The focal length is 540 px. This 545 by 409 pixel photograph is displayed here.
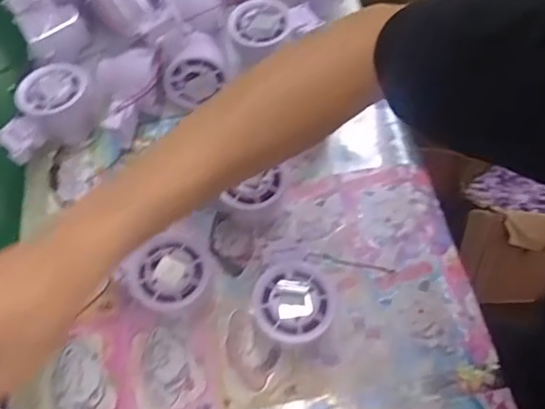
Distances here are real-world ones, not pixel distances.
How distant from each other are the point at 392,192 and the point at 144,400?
26.6 cm

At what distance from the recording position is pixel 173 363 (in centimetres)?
40.8

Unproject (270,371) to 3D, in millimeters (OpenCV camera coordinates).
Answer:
(-2, 126, 403)

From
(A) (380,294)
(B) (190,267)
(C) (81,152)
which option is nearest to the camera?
(B) (190,267)

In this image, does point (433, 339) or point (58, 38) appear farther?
point (58, 38)

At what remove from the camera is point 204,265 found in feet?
1.28

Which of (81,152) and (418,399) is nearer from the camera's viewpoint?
(418,399)

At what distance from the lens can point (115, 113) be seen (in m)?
0.46

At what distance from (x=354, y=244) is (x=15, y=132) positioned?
30.5cm

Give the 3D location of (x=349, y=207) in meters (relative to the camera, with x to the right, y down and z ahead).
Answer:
(0.067, 0.003, 0.466)

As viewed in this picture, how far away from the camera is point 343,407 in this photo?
393 millimetres

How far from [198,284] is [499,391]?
0.794 feet

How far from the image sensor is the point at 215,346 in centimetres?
41.4

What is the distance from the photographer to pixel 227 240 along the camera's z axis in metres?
0.45

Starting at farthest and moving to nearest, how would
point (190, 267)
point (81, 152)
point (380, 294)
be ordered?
point (81, 152), point (380, 294), point (190, 267)

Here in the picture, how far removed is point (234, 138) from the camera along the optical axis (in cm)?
30.4

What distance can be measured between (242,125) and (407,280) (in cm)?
21.1

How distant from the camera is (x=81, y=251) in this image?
0.28m

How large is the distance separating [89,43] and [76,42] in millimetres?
16

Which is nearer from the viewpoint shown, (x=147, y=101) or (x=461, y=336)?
(x=461, y=336)

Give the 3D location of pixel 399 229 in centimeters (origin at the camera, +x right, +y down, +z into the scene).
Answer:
(10.8, 2.1, 45.7)

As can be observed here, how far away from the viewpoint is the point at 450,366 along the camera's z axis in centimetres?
40.7

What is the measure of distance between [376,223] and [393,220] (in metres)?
0.01
